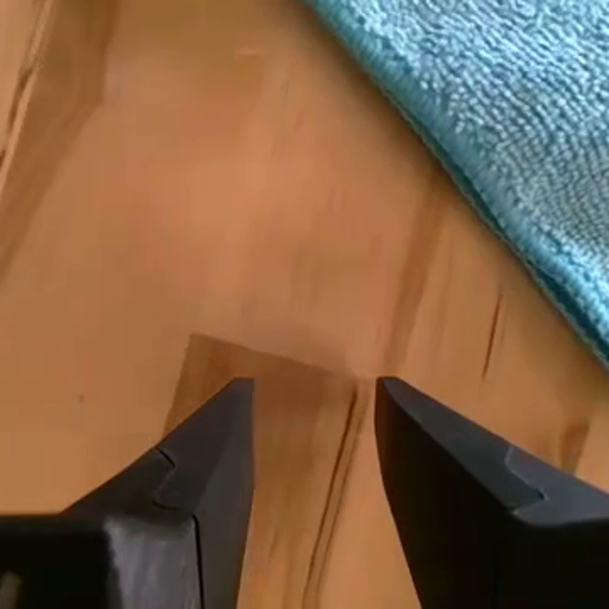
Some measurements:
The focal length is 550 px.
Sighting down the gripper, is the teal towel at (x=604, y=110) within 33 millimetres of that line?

No.

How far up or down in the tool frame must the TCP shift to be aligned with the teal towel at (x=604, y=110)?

54 millimetres up.

